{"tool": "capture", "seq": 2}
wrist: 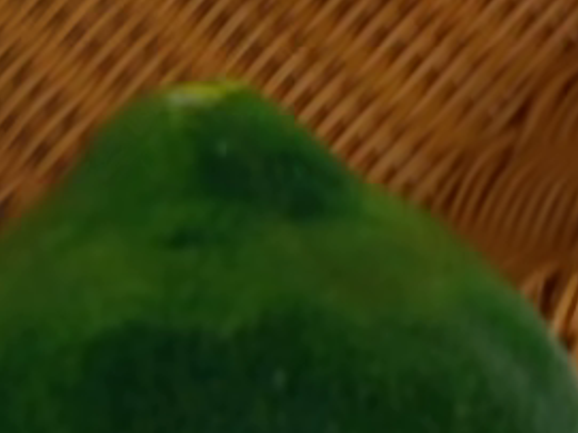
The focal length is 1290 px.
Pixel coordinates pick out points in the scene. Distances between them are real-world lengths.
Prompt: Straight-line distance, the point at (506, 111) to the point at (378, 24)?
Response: Approx. 3.4 centimeters

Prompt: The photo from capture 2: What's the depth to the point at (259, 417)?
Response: Approx. 8.0 centimeters

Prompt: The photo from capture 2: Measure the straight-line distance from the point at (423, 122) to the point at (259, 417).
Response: Approx. 21.2 centimeters

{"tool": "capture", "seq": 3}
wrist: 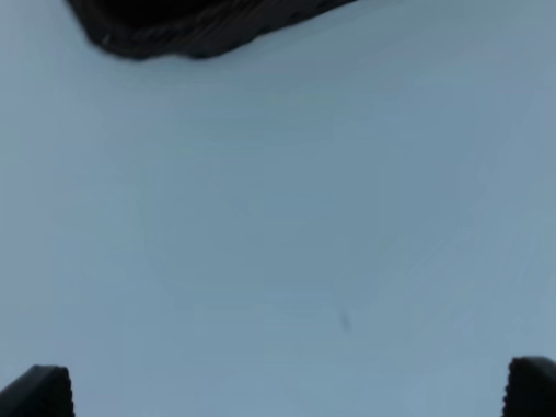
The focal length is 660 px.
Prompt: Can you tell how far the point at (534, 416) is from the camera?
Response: Approx. 10.8 centimeters

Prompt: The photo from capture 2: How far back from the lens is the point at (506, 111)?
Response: Approx. 28.8 centimeters

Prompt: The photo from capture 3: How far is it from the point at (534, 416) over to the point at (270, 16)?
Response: Approx. 33.4 centimeters

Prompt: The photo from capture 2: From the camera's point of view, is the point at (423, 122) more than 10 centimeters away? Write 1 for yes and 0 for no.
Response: 1

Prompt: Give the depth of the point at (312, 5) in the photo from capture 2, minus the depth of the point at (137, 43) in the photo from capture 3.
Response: -11.2 centimeters

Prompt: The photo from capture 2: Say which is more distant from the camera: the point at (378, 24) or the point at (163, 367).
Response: The point at (378, 24)

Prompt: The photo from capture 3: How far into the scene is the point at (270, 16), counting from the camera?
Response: Approx. 40.4 centimeters

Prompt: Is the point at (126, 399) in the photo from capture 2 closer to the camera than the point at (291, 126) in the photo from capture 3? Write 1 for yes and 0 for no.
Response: 1

